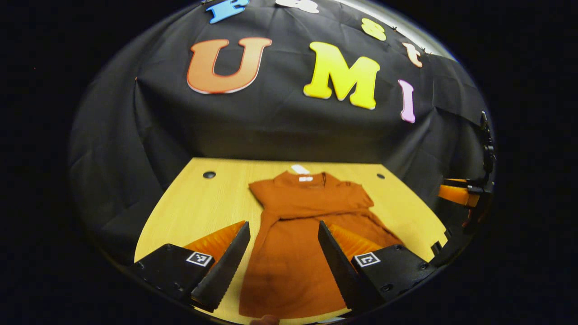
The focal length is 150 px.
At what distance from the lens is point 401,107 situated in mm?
535

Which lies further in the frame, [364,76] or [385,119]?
[385,119]

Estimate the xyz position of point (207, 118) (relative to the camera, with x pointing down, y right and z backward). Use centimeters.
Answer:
(-20.3, -30.1, -46.0)

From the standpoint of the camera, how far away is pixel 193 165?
21.67 inches

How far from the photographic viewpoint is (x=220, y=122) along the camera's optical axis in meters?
0.480

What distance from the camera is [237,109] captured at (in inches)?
18.27

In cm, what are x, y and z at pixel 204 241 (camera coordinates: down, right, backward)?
(7.1, -6.8, -8.8)

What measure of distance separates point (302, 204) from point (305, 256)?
180 millimetres

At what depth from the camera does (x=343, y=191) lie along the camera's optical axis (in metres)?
0.451

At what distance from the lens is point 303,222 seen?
13.32 inches

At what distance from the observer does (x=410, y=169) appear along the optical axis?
79.8 cm

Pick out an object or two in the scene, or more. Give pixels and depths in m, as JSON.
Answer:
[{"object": "orange garment", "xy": [298, 234], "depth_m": 0.299}, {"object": "wooden table", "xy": [189, 202], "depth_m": 0.358}]

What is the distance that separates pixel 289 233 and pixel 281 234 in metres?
0.019

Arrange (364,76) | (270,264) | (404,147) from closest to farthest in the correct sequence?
(270,264) < (364,76) < (404,147)

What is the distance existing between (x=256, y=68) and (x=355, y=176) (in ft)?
2.153

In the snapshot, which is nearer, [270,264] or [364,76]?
[270,264]

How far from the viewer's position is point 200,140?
52.7 centimetres

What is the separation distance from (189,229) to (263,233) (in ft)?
0.648
